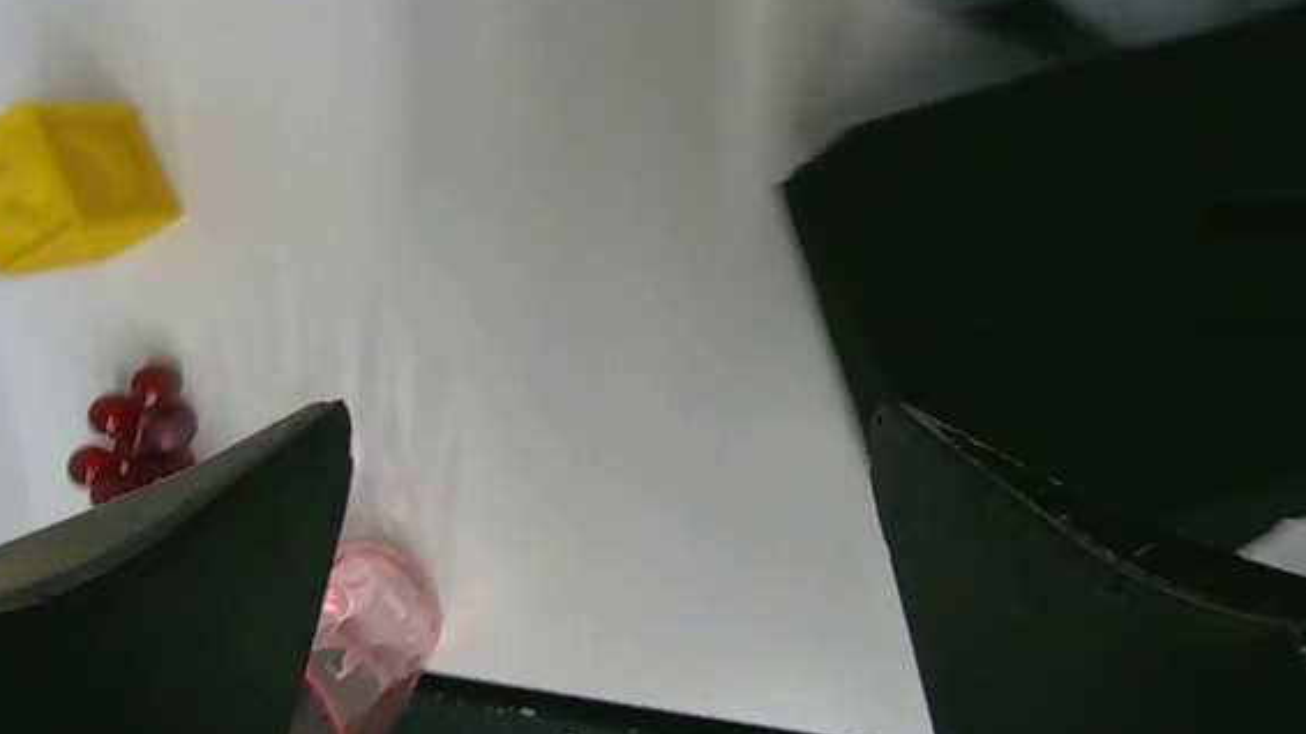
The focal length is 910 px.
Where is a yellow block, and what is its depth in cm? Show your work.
Location: (58, 181)
Edges: (25, 105), (96, 260)
Apparent size = sqrt((96 - 25)^2 + (260 - 105)^2) = 170 px
Actual size: about 6.8 cm
Distance = focal length * actual size / apparent size = 910 * 6.8 / 170 = 36.4 cm
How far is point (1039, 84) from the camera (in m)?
0.20
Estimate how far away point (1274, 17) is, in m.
0.16
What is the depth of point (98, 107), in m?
0.37
